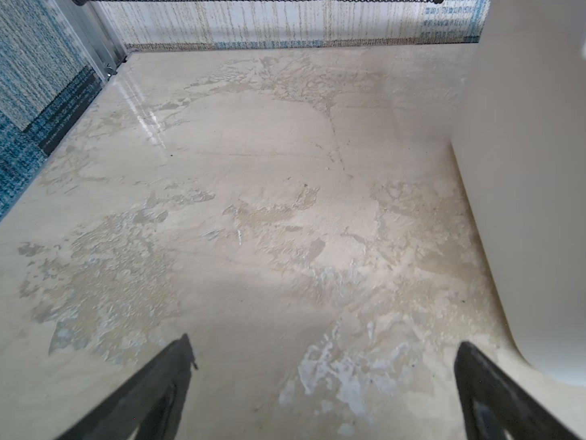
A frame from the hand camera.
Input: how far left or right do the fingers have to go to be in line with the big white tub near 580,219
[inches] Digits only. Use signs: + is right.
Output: 4.0
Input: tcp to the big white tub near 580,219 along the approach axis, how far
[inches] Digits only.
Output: 1.1
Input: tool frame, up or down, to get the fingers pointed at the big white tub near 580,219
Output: up
